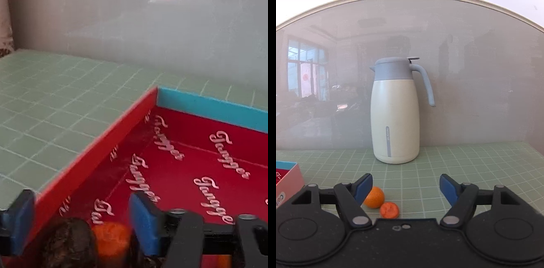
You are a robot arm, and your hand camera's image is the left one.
depth check: the red box @ (x=205, y=162) vs the dark brown fruit @ (x=68, y=250), which is farther
red box
Of the two, point (x=173, y=59) and the orange fruit @ (x=111, y=244), which is closest to the camera?
orange fruit @ (x=111, y=244)
Quick one: depth of point (x=185, y=58) in inches? Just the number.
20.8
